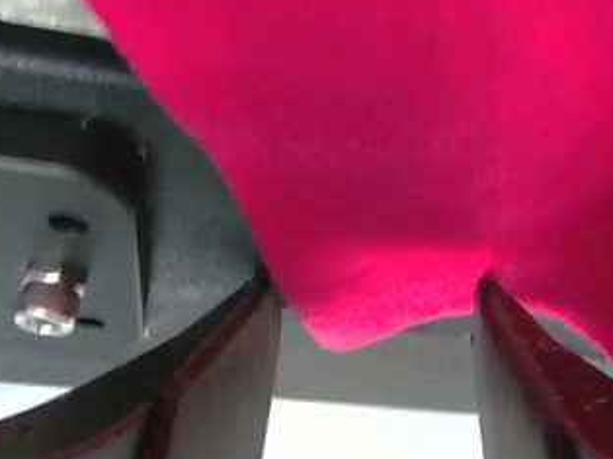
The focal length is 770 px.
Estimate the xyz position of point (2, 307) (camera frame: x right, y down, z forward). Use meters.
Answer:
(-0.060, 0.015, 0.161)

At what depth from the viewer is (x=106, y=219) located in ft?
0.419

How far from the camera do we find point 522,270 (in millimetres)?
137

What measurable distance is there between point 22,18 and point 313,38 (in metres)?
0.037

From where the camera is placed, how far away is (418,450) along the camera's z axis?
25.8cm

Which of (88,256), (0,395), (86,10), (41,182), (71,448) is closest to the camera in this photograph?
(71,448)

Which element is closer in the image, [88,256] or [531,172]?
[531,172]

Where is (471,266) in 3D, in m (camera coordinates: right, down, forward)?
(0.030, 0.007, 0.137)

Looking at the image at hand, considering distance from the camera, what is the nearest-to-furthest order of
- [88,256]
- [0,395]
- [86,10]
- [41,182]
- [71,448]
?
[71,448] < [86,10] < [41,182] < [88,256] < [0,395]

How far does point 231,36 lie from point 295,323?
0.275ft

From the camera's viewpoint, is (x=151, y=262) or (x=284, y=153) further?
(x=151, y=262)

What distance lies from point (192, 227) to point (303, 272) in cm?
2.2

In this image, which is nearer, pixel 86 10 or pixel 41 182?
pixel 86 10

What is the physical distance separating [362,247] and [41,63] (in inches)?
2.27

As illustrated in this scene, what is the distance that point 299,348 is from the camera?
0.180 meters

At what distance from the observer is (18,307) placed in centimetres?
15.7

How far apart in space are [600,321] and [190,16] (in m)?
0.088

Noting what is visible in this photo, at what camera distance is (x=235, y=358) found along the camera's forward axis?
11.3 cm

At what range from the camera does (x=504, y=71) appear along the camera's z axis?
10.0cm

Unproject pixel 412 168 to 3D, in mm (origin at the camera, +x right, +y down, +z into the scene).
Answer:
(17, -9, 117)

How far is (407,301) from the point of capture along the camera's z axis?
0.480 ft

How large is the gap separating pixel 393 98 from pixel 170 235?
0.056 m

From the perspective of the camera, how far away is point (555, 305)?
139 millimetres
